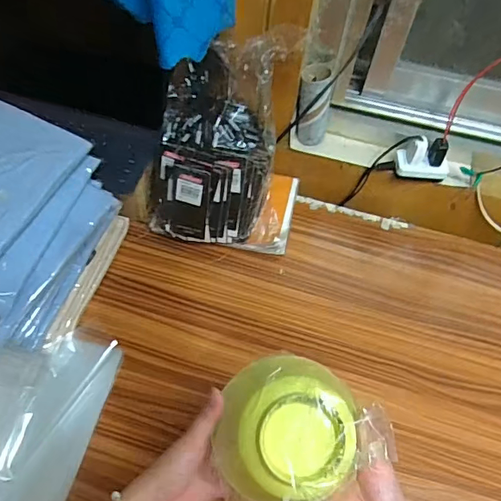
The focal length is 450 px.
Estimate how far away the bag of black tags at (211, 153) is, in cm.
59.8
